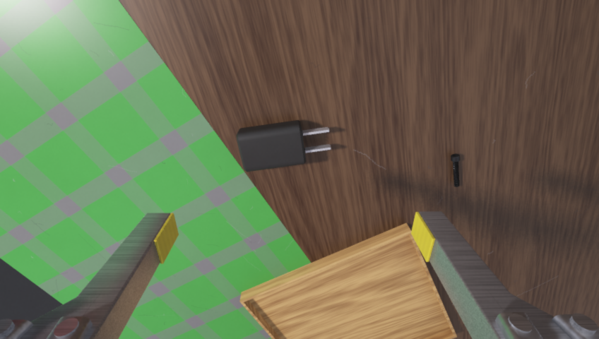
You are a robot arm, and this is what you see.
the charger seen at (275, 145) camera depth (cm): 19.4
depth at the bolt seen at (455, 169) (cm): 22.1
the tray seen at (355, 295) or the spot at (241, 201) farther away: tray seen at (355, 295)
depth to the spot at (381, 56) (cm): 18.9
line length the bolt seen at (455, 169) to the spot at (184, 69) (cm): 20.3
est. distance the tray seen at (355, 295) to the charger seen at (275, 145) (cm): 17.1
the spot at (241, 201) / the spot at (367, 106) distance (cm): 11.8
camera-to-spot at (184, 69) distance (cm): 18.8
